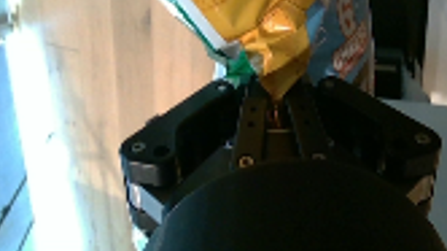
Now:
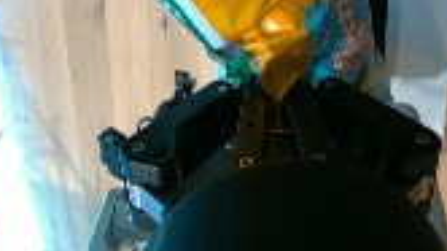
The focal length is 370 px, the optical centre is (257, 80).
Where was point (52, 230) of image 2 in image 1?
[92, 233]
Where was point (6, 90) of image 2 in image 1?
[58, 94]
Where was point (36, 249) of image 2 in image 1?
[76, 250]
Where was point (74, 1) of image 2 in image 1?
[123, 12]
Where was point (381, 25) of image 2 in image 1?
[420, 39]
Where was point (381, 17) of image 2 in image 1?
[420, 31]
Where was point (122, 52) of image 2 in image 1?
[165, 62]
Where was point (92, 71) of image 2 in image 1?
[137, 79]
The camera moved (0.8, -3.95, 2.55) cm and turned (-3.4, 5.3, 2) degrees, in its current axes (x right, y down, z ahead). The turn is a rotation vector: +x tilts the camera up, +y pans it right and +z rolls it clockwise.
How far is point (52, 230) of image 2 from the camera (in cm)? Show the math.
In image 1: (92, 233)
Lens distortion: too large to triangulate
Depth by eye ≈ 161.9 cm
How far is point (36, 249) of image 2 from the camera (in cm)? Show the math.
In image 1: (76, 250)
Lens distortion: too large to triangulate
Depth by eye ≈ 168.1 cm
